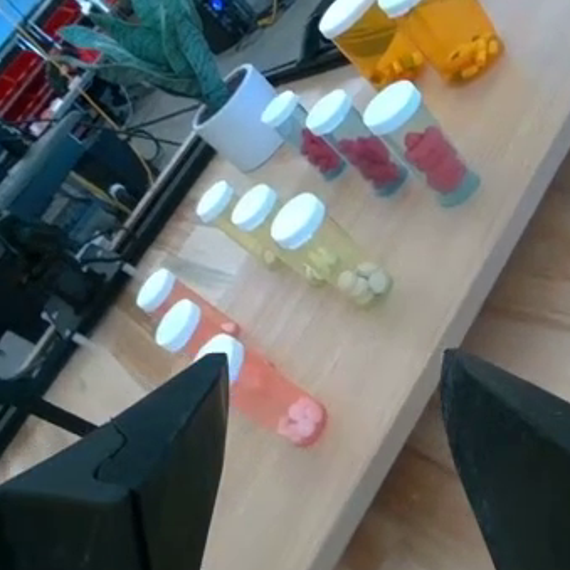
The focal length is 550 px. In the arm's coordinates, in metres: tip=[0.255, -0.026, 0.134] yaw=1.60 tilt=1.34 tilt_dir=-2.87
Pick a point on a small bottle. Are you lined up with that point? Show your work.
Small bottle: at (269, 399)
Going straight down, the gripper lands: right of the image
Error right in the image ≈ -0.088 m
Error up in the image ≈ 0.079 m
Image right, in the arm's axes = (cos(yaw), sin(yaw)) = (cos(1.60), sin(1.60)) = (-0.029, 1.000)
Image up, in the arm's axes = (-sin(yaw), cos(yaw)) = (-1.000, -0.029)
Move = error right × image right + error up × image up = -0.088 × (-0.029, 1.000) + 0.079 × (-1.000, -0.029) = (-0.076, -0.090) m
Target = tip + move = (0.255, -0.026) + (-0.076, -0.090) = (0.179, -0.116) m
Length of the move = √((-0.076)² + (-0.090)²) = 0.118 m
Lined up (within 0.02 m)? 0.118 ≥ 0.02, so no
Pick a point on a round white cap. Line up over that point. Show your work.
Round white cap: at (175, 328)
Going straight down, the gripper lands: right of the image
Error right in the image ≈ -0.118 m
Error up in the image ≈ 0.117 m
Image right, in the arm's axes = (cos(yaw), sin(yaw)) = (cos(1.60), sin(1.60)) = (-0.029, 1.000)
Image up, in the arm's axes = (-sin(yaw), cos(yaw)) = (-1.000, -0.029)
Move = error right × image right + error up × image up = -0.118 × (-0.029, 1.000) + 0.117 × (-1.000, -0.029) = (-0.114, -0.121) m
Target = tip + move = (0.255, -0.026) + (-0.114, -0.121) = (0.141, -0.147) m
Length of the move = √((-0.114)² + (-0.121)²) = 0.166 m
Lined up before moving (within 0.02 m)? 0.166 ≥ 0.02, so no
